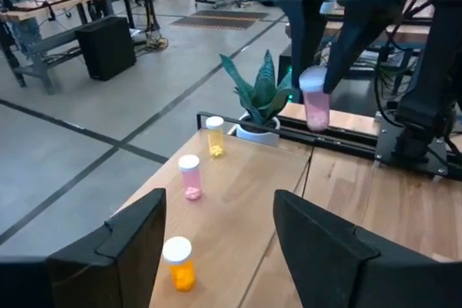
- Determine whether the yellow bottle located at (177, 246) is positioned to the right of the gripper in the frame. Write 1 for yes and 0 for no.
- 0
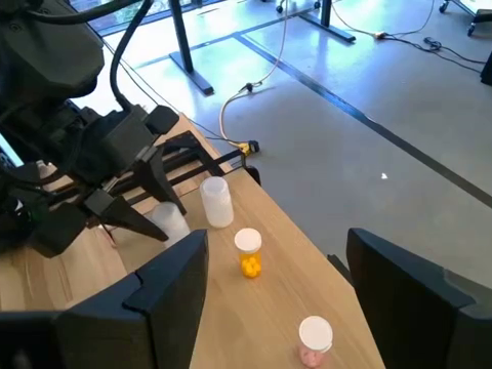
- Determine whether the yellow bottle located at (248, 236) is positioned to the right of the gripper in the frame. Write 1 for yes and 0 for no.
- 0
